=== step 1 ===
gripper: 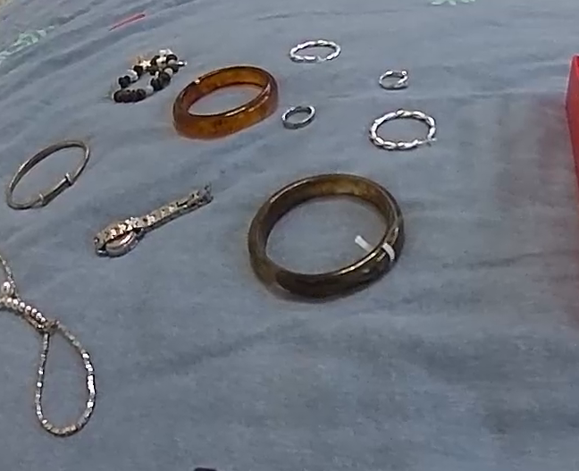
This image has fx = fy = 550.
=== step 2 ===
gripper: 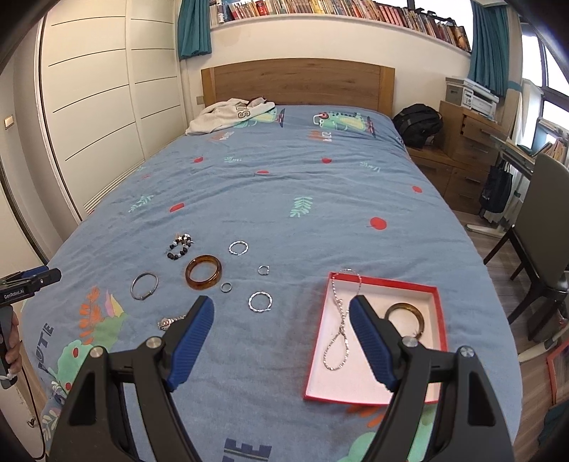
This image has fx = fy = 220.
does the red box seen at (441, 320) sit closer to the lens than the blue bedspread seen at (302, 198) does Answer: Yes.
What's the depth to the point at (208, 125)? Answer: Approximately 49in.
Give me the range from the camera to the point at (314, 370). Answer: Approximately 10in.
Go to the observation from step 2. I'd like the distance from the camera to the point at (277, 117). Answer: Approximately 49in.
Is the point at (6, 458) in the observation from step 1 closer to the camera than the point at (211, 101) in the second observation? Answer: Yes.
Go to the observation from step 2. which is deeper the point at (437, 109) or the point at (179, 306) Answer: The point at (437, 109).
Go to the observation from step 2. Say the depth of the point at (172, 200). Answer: Approximately 24in.
